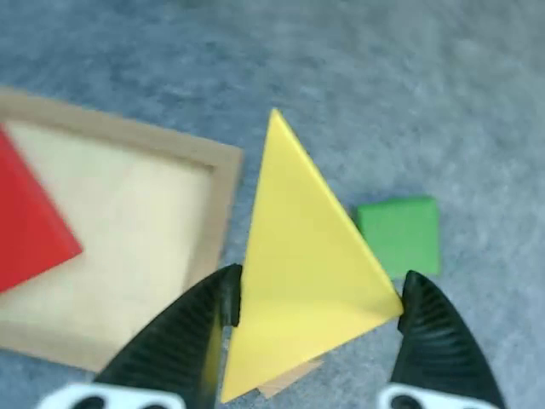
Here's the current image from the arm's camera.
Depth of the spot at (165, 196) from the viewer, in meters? About 0.175 m
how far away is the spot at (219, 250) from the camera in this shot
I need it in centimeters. About 17.3 cm
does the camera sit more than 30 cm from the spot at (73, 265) Nope
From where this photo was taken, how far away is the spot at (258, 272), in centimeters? About 11.2 cm
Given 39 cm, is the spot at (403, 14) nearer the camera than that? Yep
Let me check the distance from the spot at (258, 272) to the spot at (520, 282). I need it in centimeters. About 14.3 cm
